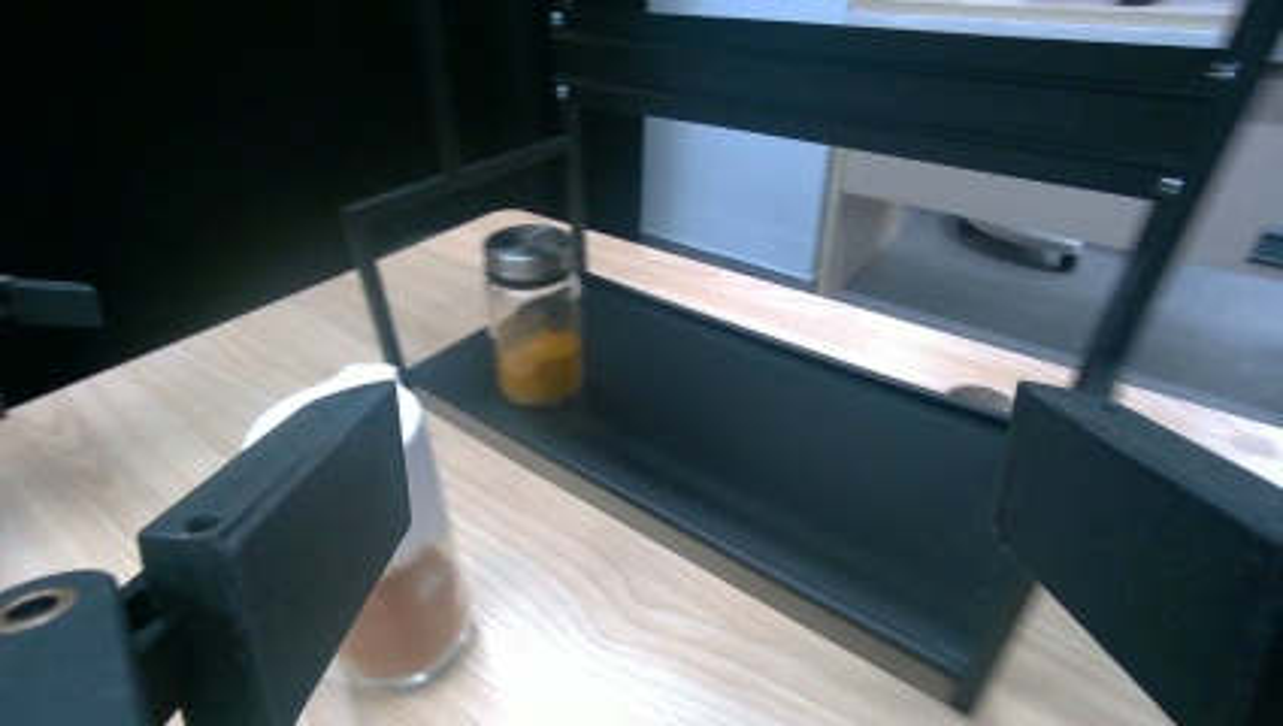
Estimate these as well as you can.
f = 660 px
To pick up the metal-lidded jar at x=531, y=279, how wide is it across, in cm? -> 5.5 cm
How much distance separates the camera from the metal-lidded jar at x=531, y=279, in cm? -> 39.0 cm
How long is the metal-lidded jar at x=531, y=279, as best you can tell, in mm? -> 119 mm
